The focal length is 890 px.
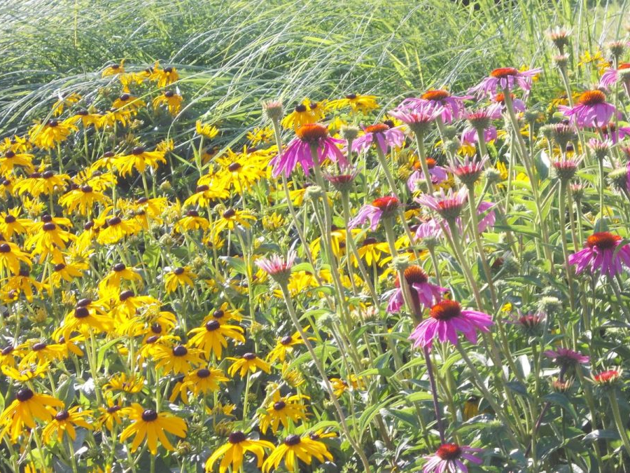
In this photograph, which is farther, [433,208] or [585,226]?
[585,226]

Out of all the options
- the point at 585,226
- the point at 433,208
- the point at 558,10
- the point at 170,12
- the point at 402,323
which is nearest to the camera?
the point at 433,208

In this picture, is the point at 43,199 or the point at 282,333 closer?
the point at 282,333

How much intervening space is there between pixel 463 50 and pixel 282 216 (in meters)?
1.56

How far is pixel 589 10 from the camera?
5.03 m

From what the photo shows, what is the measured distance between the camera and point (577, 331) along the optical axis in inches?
72.8

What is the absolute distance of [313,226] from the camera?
3.06m

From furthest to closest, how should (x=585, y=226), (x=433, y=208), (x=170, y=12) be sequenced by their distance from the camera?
1. (x=170, y=12)
2. (x=585, y=226)
3. (x=433, y=208)

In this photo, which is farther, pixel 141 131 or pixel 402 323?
pixel 141 131

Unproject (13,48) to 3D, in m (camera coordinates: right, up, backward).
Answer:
(-1.90, 1.18, -5.59)

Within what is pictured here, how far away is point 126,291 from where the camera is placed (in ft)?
7.77

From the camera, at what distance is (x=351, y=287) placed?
7.26ft

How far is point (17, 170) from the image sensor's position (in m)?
4.36

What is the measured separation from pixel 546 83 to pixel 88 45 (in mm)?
2967

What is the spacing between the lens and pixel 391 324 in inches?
102

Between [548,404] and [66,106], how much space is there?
3554 mm

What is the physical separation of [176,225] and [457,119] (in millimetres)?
1087

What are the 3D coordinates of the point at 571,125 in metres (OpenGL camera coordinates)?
(0.59, 0.25, -2.06)

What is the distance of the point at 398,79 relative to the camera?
4333 millimetres

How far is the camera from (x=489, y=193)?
2.35 meters

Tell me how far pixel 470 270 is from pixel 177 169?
8.59ft

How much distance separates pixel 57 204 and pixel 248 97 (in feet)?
3.61

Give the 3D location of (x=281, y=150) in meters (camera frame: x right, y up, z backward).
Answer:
(-0.07, 0.18, -1.84)
